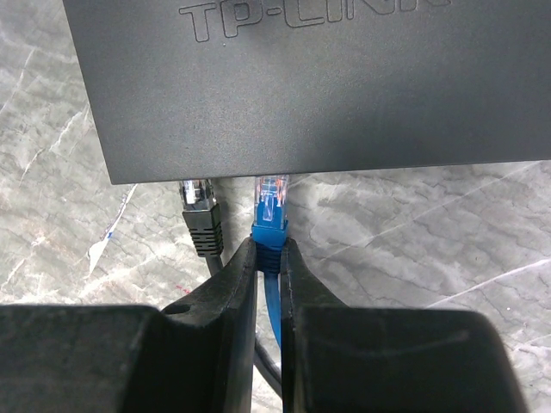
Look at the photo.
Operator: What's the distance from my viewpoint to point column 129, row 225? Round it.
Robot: The camera is 17 centimeters from point column 129, row 225.
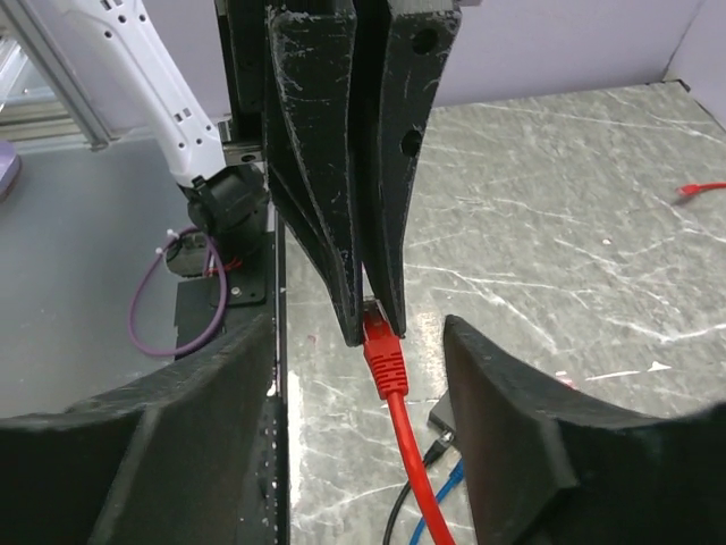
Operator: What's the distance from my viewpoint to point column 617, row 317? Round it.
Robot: The camera is 53 centimeters from point column 617, row 317.
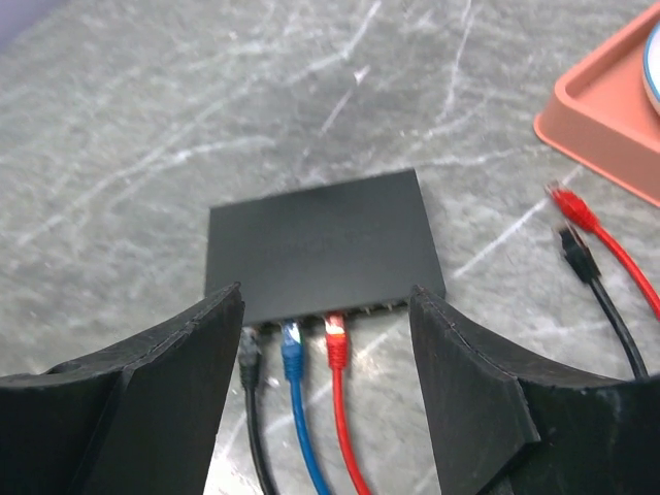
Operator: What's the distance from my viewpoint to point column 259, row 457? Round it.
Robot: The camera is 24 centimeters from point column 259, row 457.
